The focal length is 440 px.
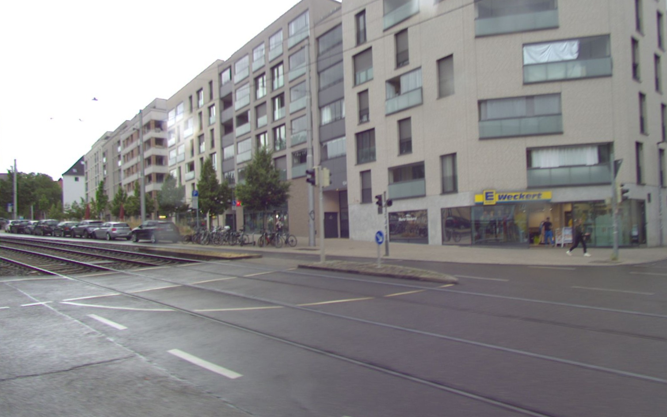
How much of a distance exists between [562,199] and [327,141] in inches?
735

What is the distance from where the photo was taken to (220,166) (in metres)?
52.9

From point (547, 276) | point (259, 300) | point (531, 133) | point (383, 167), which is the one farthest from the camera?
point (383, 167)

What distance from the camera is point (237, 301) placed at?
9437 mm

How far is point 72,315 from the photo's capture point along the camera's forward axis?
328 inches

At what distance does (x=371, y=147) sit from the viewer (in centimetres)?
3238

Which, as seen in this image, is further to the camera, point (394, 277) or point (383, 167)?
point (383, 167)

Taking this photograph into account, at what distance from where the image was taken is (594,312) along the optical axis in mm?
7217

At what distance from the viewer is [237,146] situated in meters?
49.5

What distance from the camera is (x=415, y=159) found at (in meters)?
28.4

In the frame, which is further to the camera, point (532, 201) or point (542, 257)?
point (532, 201)

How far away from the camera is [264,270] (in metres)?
15.2

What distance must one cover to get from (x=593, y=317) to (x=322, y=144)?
102 ft

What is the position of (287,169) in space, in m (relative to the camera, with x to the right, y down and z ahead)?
(-4.28, -3.49, 41.21)

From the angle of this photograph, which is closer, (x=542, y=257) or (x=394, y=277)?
(x=394, y=277)

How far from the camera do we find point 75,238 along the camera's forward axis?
132 feet

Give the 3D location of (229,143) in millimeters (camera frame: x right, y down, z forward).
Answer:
(-11979, -7249, 51469)

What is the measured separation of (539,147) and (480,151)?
313 cm

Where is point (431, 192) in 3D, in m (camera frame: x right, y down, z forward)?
(6.10, -0.96, 27.36)

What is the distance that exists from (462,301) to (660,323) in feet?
10.6

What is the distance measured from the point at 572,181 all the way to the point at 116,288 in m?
22.6

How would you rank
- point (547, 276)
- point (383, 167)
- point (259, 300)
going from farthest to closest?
1. point (383, 167)
2. point (547, 276)
3. point (259, 300)

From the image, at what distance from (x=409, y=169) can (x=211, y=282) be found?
19.0m
